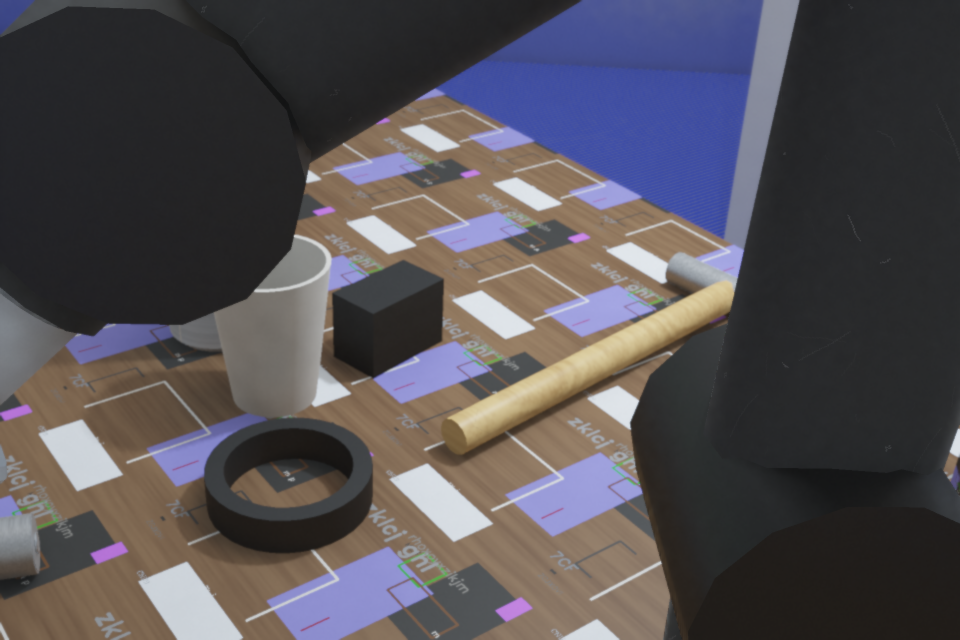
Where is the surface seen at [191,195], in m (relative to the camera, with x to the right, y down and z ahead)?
(-0.087, -0.037, 0.350)

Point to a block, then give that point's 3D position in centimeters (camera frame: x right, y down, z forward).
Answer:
[387, 318], at (-6.4, -0.1, 80.3)

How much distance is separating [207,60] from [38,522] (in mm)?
432

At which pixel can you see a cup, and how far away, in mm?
[278,334], 732 mm

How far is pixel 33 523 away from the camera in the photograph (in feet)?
2.08

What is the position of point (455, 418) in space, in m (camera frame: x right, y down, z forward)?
(-0.015, 0.062, 0.736)

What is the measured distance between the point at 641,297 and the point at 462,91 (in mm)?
2702

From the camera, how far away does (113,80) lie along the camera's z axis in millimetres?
331

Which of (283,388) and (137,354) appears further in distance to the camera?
(137,354)

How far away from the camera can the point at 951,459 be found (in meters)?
0.76

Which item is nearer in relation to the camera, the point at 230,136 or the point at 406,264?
the point at 230,136

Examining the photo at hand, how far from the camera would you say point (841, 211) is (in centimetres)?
32.3

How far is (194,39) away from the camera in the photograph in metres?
0.33

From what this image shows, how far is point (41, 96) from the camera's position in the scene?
332 millimetres

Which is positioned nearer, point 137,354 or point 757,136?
point 137,354

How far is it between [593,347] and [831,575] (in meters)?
0.46

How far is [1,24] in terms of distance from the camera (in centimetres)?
380.6

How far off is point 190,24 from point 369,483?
0.40 metres

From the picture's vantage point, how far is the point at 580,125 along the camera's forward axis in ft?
10.96
